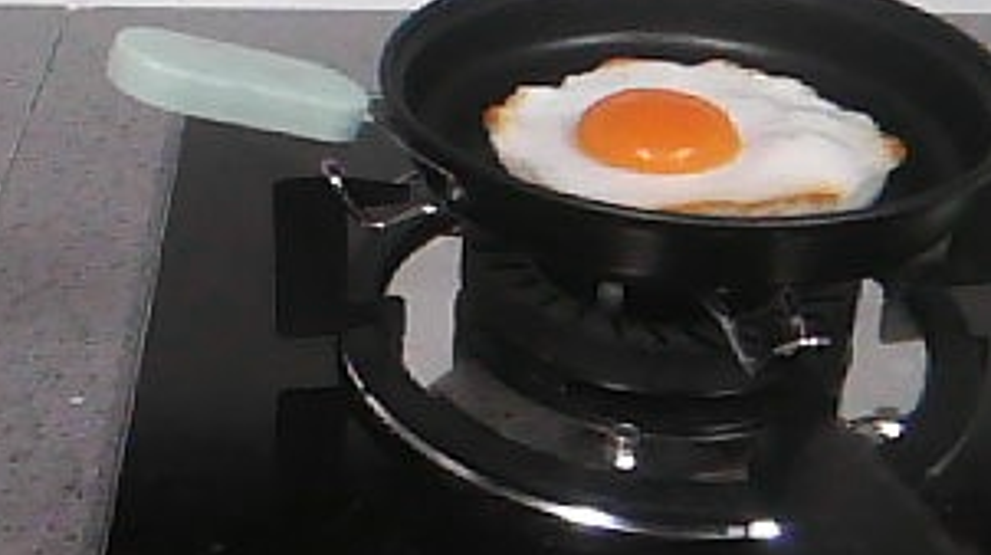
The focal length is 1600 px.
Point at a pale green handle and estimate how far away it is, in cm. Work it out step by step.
Pixel: (205, 77)
Opposite edges: (108, 58), (368, 112)
Size in pixels = sqrt((368 - 108)^2 + (112 - 58)^2) = 266 px
Physical size ≈ 6.3 cm
Depth = focal length * physical size / size in pixels = 1600 * 6.3 / 266 = 37.9 cm
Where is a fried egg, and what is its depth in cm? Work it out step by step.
Pixel: (713, 139)
Opposite edges: (490, 137), (890, 137)
Size in pixels = 890 - 490 = 400 px
Physical size ≈ 10.6 cm
Depth = focal length * physical size / size in pixels = 1600 * 10.6 / 400 = 42.4 cm
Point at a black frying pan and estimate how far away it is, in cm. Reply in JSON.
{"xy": [867, 50], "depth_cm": 47.2}
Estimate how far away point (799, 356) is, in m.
0.41
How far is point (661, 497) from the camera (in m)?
0.39
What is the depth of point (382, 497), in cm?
41.0
